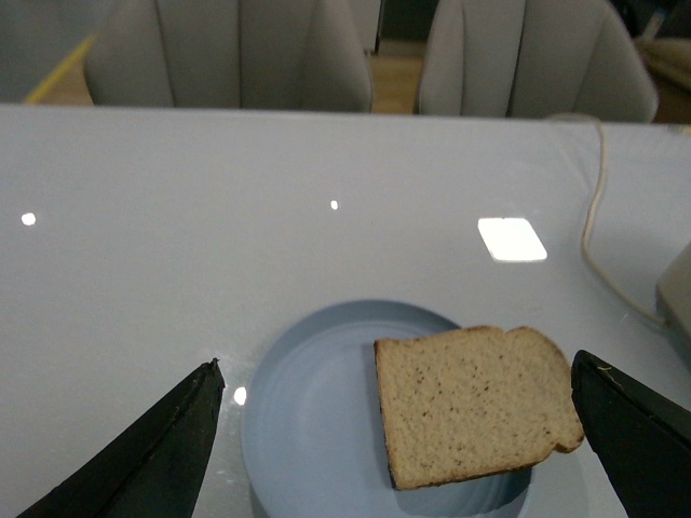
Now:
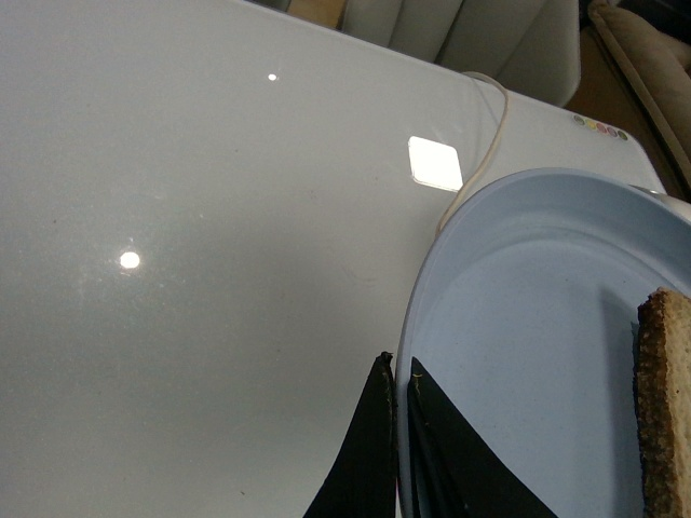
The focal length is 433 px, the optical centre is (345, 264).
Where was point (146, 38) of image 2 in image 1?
[270, 155]
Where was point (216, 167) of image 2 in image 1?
[357, 237]
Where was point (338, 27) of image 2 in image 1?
[415, 111]
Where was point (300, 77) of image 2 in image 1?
[401, 154]
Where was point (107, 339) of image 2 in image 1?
[311, 398]
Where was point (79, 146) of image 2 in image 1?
[242, 243]
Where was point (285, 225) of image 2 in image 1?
[436, 272]
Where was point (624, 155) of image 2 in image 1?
out of view
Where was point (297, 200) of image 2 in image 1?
[438, 249]
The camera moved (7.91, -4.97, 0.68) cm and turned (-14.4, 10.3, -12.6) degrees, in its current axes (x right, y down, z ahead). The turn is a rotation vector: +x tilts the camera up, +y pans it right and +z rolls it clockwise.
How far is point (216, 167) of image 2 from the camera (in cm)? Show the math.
Same point in image 1: (357, 237)
Lens distortion: small
With the camera's turn undone = (357, 237) rotated by (14.4, -10.3, 12.6) degrees = (296, 118)
Disparity in x = 296 - 216 = 80 px
Pixels from centre = 296 - 345 = -49 px
Depth = (focal length * move right - pixels from centre * move ahead) / disparity = (433 * 7.91 - (-49) * 0.68) / 80 = (3425.03 - (-33.32)) / 80 = 3458.35 / 80 = 43.2 cm
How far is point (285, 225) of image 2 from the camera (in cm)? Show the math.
Same point in image 1: (436, 272)
Lens distortion: small
With the camera's turn undone = (436, 272) rotated by (14.4, -10.3, 12.6) degrees = (366, 174)
Disparity in x = 366 - 285 = 81 px
Pixels from centre = 366 - 345 = 21 px
Depth = (focal length * move right - pixels from centre * move ahead) / disparity = (433 * 7.91 - 21 * 0.68) / 81 = (3425.03 - 14.28) / 81 = 3410.75 / 81 = 42.1 cm
